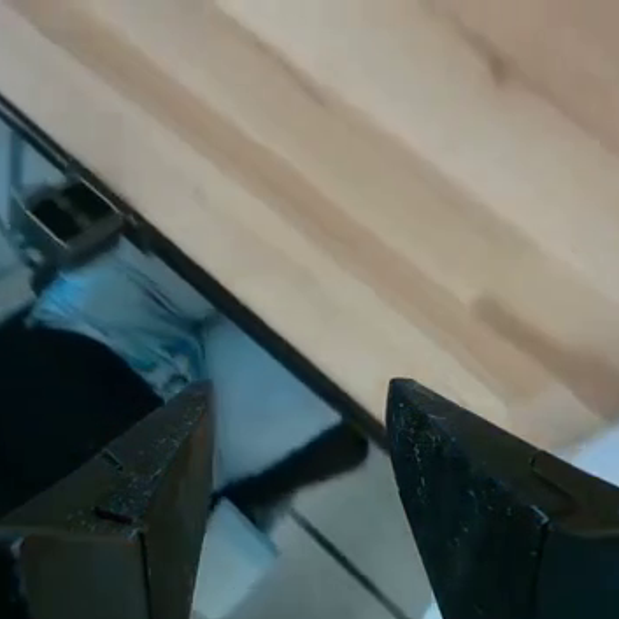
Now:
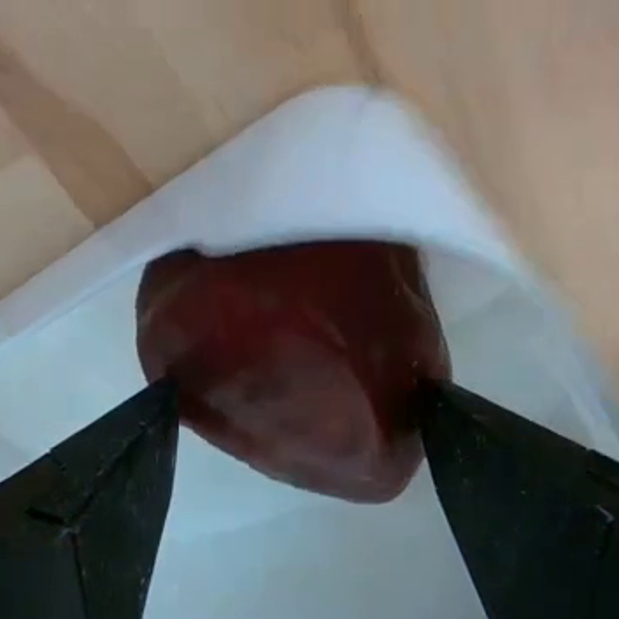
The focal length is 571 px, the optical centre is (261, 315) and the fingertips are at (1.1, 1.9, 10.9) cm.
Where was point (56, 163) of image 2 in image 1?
[574, 385]
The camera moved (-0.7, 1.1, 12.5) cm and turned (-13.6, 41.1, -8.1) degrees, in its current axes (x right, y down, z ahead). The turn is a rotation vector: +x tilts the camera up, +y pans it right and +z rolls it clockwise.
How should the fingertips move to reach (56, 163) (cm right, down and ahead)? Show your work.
In image 1: (574, 385)
Lens distortion: small
Without the rotation = (574, 385) rotated by (13.6, -41.1, 8.1) degrees = (133, 254)
Parallax in y = 254 - 163 = 91 px
Pixels from centre = 254 - 315 = -61 px
Depth = (focal length · move down - pixels from centre · move ahead) / parallax = (571 · 1.1 - (-61) · 12.5) / 91 = (628.1 - (-762.5)) / 91 = 1390.6 / 91 = 15.3 cm
Right of the camera = (x - centre x) · depth / focal length = (56 - 261) · 15.3 / 571 = -5.5 cm
Down from the camera = (y - centre y) · depth / focal length = (163 - 315) · 15.3 / 571 = -4.1 cm
From the fingertips = (right, down, depth) - fingertips = (-5.5, -4.1, 15.3) - (1.1, 1.9, 10.9) = (-6.6, -6.0, 4.4) cm
Between the fingers? no
